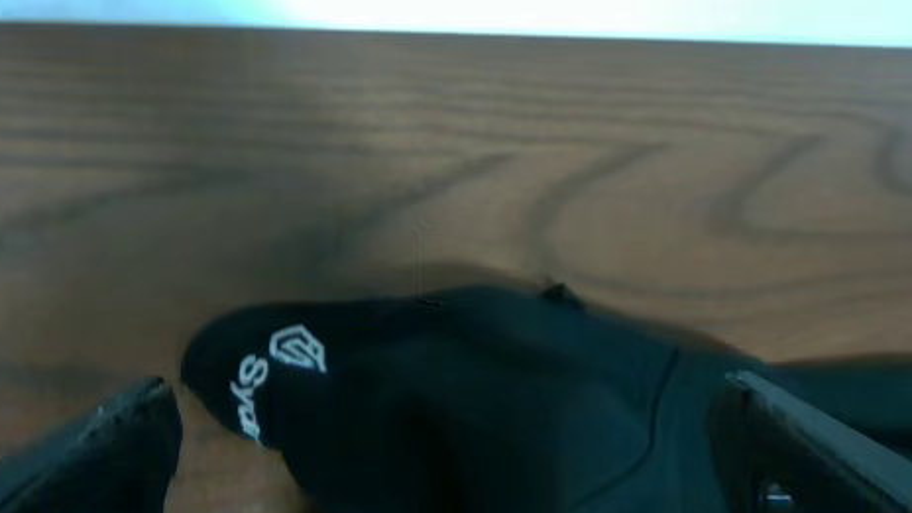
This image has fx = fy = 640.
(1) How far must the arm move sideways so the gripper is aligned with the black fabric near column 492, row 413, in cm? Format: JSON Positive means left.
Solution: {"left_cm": -1.4}
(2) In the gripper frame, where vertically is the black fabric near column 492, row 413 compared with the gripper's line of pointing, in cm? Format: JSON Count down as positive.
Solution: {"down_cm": 7.2}
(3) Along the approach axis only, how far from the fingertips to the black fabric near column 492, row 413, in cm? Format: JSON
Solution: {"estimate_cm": 6.8}
